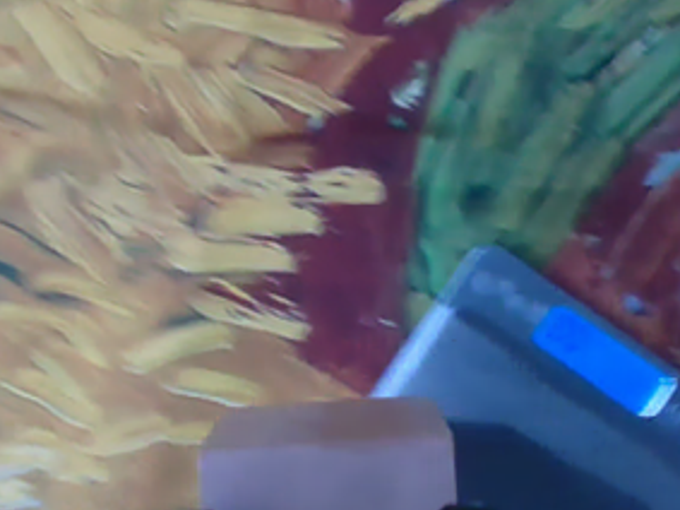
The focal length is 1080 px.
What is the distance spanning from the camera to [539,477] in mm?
350

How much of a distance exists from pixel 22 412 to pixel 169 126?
0.105m

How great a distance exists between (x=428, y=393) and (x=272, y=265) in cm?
6.6

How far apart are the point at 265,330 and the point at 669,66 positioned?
15.8cm

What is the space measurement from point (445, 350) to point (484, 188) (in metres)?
0.054

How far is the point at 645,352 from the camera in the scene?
349 mm

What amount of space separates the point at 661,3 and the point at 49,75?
0.663 ft

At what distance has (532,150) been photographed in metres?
0.354

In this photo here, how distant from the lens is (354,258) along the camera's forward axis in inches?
14.04

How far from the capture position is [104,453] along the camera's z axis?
0.359m

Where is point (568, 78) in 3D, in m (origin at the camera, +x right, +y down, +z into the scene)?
(0.075, -0.058, 0.354)

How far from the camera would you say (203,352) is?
0.358m

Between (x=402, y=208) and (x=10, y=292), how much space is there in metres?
0.131

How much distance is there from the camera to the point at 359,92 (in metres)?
0.355

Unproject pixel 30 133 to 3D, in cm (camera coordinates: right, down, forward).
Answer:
(-10.2, -4.0, 35.6)

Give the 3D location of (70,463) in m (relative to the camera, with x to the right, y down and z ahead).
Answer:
(-0.088, 0.068, 0.359)

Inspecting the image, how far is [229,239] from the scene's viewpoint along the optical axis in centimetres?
35.6

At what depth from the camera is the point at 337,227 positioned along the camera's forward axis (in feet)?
1.169
